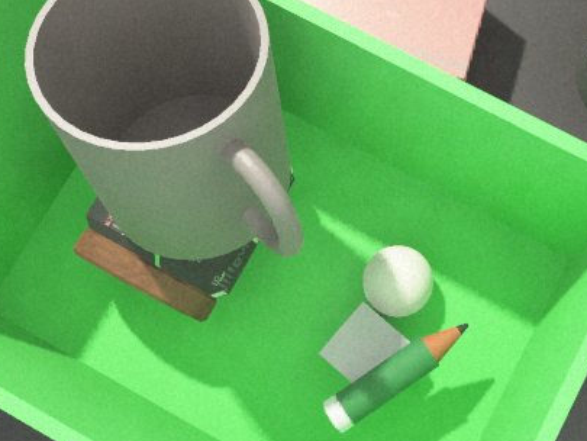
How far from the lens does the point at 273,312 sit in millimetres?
508

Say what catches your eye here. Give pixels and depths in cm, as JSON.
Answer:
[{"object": "ball", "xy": [397, 280], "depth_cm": 46.4}, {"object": "marker", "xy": [390, 377], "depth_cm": 43.9}, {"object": "cube", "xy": [363, 343], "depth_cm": 46.2}]

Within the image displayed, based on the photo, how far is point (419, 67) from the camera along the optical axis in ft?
1.156

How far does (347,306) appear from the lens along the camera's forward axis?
503 millimetres

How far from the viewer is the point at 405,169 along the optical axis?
0.506 meters

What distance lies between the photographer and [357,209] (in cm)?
51.4

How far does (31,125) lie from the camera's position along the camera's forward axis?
46.9cm

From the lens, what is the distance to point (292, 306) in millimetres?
507

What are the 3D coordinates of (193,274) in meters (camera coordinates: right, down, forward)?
(-0.050, 0.027, 0.442)

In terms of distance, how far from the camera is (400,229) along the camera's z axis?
1.669ft

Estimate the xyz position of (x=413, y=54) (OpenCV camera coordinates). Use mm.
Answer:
(66, -91, 466)

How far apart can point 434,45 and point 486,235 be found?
11.7 centimetres
